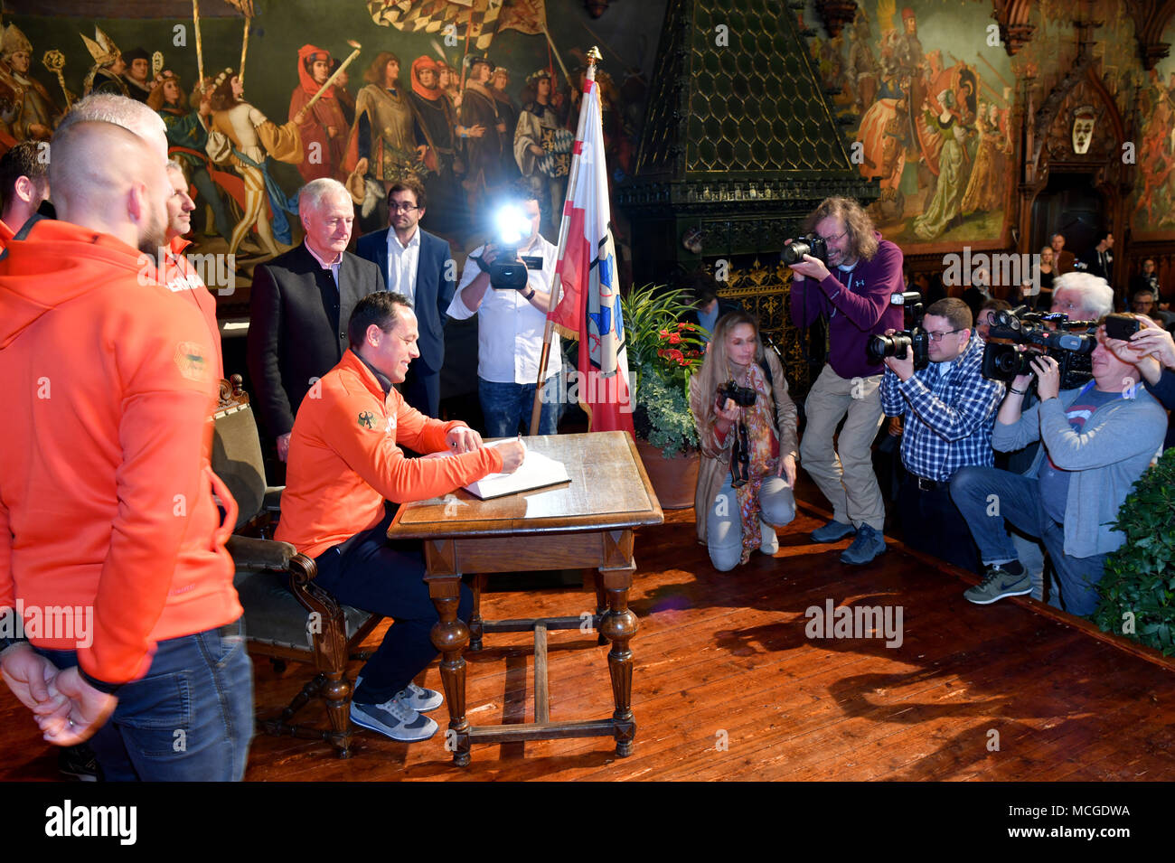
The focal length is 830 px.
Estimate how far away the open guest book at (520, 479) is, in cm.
290.8
